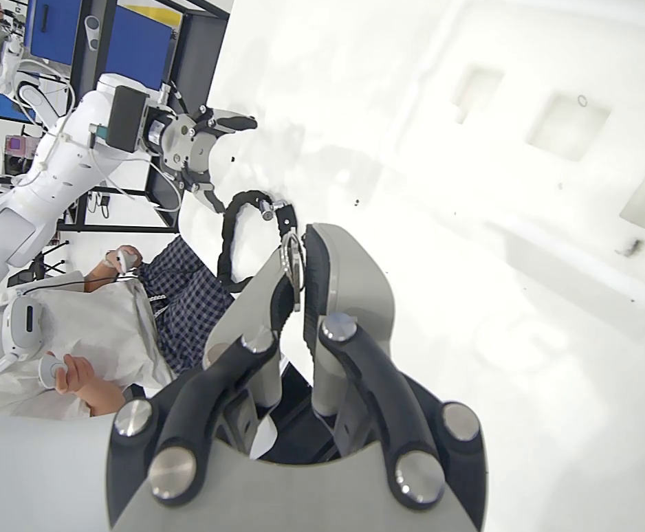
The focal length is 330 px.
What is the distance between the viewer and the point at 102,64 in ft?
2.688

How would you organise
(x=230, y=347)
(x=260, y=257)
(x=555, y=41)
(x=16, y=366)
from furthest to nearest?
(x=16, y=366) → (x=260, y=257) → (x=555, y=41) → (x=230, y=347)

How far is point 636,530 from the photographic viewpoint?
272mm

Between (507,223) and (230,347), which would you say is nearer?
(230,347)

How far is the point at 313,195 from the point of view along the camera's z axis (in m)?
0.509

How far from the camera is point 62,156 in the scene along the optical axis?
444 mm

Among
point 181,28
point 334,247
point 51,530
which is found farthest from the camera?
point 181,28

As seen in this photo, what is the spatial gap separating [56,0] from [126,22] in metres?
0.342

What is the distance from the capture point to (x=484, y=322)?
1.169ft

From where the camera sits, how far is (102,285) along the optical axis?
39.60 inches

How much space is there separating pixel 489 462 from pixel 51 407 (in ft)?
3.168

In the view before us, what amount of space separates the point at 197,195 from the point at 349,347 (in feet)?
1.369

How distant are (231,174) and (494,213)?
50.5 cm

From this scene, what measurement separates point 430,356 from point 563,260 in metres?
0.176

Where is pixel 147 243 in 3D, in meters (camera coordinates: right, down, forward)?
(-1.215, -0.147, 2.184)

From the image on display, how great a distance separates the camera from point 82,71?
982 mm

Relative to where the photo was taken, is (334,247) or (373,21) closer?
(334,247)

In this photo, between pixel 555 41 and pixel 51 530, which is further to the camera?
pixel 51 530

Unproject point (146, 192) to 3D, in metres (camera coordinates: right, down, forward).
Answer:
(-0.796, -0.326, 1.406)

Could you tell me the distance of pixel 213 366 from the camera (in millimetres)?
78

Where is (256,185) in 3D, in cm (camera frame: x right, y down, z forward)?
(-12.8, -14.9, 60.0)

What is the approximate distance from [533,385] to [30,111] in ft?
11.723

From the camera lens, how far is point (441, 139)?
343mm
